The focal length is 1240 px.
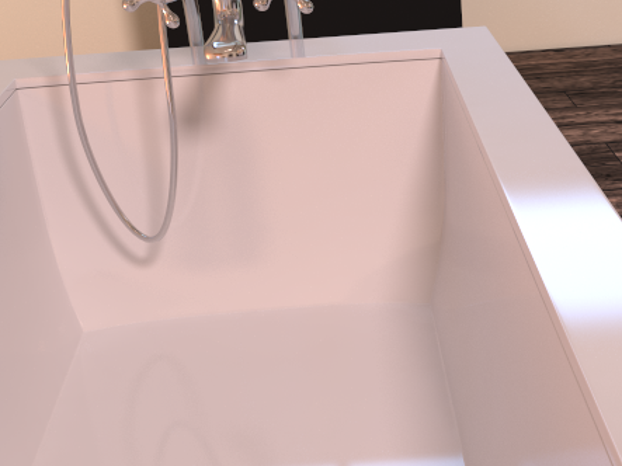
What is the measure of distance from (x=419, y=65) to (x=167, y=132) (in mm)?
388

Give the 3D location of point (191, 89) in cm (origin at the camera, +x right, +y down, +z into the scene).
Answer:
(-17, -21, 188)

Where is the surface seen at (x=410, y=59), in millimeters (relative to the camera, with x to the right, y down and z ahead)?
(149, -258, 1860)

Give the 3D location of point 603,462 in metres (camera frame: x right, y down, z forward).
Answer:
(0.19, 0.15, 0.78)

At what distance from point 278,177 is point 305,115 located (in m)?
0.10

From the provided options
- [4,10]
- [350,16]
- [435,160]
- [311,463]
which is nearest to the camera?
[311,463]

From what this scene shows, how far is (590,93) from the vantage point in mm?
4128

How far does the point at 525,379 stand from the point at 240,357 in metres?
0.70

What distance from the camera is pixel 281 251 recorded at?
191 centimetres

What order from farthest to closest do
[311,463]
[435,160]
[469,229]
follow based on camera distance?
1. [435,160]
2. [469,229]
3. [311,463]

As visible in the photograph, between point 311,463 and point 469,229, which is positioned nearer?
point 311,463

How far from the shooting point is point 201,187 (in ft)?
6.23

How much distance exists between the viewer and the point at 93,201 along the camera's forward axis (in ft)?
6.25

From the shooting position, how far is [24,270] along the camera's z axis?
1.75m

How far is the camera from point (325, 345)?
5.82ft

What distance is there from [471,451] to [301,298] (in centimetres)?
54

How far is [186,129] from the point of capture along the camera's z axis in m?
1.89

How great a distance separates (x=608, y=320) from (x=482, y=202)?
0.51m

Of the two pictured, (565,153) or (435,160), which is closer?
(565,153)

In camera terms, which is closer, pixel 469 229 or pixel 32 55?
pixel 469 229

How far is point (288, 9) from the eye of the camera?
6.53ft

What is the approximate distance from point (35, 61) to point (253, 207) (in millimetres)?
413

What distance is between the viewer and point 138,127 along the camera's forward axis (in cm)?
189
